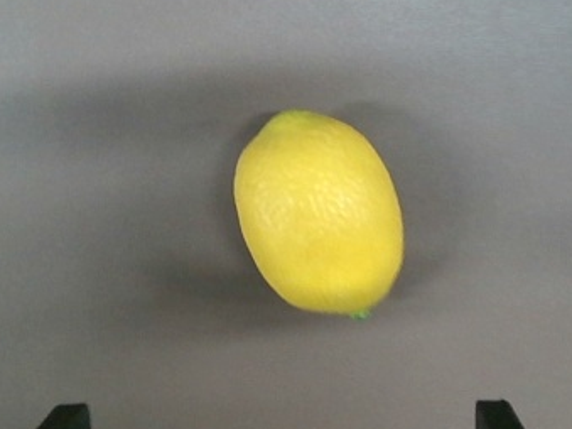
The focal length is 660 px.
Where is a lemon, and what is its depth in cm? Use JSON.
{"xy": [314, 191], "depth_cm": 24.5}
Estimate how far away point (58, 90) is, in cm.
29.6
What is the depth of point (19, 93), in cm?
29.7
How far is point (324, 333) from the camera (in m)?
0.315
